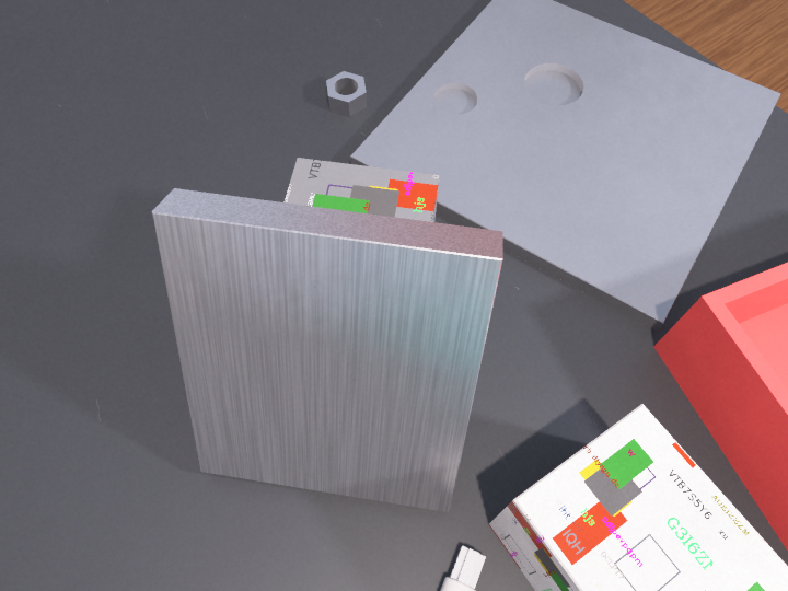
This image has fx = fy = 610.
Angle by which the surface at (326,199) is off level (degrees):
0°
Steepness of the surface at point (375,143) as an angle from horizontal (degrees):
0°
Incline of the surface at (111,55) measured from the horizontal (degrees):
0°
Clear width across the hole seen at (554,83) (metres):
0.040 meters
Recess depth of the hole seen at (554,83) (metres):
0.006 meters
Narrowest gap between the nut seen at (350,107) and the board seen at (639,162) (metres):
0.021 meters
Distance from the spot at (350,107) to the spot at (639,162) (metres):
0.191 meters
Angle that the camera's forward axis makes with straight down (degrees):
28°
